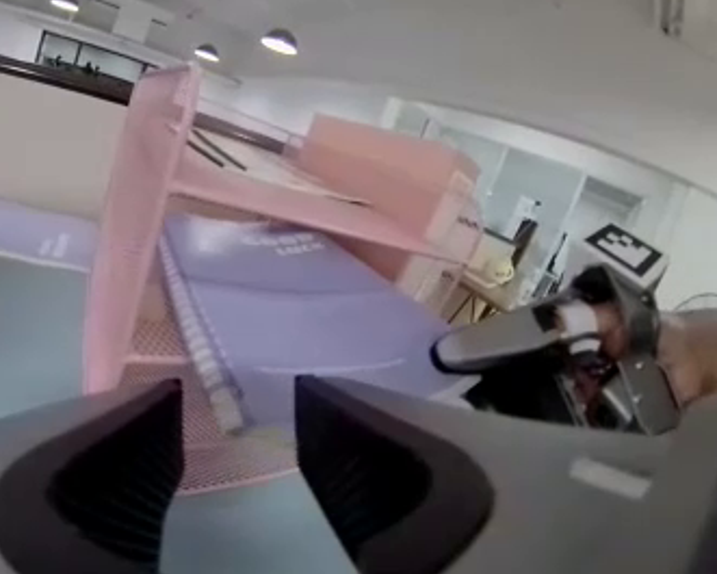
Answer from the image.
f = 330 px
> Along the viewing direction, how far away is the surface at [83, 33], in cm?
316.7 cm
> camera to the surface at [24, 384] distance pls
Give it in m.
0.186 m
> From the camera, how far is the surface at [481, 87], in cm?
329.2 cm
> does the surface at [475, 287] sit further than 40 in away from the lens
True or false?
true
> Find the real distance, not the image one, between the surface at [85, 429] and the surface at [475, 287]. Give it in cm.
188.6 cm
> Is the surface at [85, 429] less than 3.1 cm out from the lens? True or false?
false
